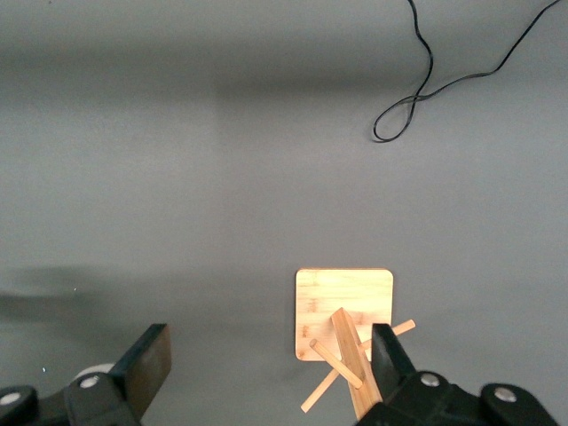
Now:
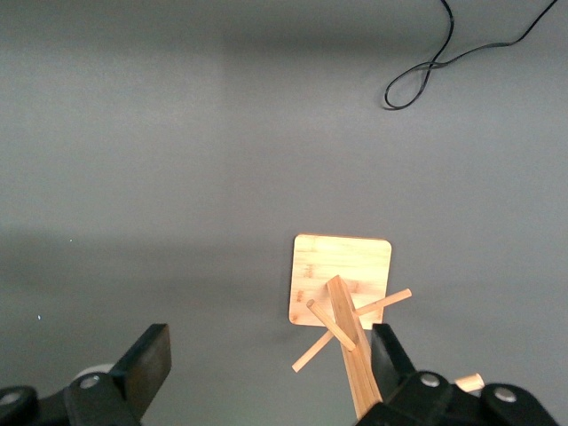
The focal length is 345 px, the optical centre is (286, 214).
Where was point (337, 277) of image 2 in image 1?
[341, 309]
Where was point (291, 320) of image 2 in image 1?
[298, 357]
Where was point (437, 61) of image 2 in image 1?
[421, 94]
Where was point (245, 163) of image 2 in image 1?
[243, 203]
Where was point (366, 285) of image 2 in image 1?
[370, 316]
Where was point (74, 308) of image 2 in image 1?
[79, 357]
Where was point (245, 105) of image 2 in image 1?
[240, 147]
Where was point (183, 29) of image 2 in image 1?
[177, 80]
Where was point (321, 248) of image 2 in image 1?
[323, 282]
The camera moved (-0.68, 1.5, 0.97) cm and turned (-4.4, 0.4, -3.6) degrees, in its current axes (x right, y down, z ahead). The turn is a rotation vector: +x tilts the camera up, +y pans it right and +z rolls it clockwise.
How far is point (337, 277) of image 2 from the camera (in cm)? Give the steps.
In image 1: (341, 309)
Lens distortion: small
Corrected for the turn = (341, 309) rotated by (4.4, -0.4, 3.6) degrees = (332, 284)
Disparity in y = 284 − 277 = 7 px, too small to triangulate
Estimated depth ≈ 56.3 cm
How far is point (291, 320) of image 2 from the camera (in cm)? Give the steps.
In image 1: (298, 357)
Lens distortion: small
Corrected for the turn = (298, 357) rotated by (4.4, -0.4, 3.6) degrees = (287, 327)
Disparity in y = 327 − 320 = 7 px, too small to triangulate
Estimated depth ≈ 59.0 cm
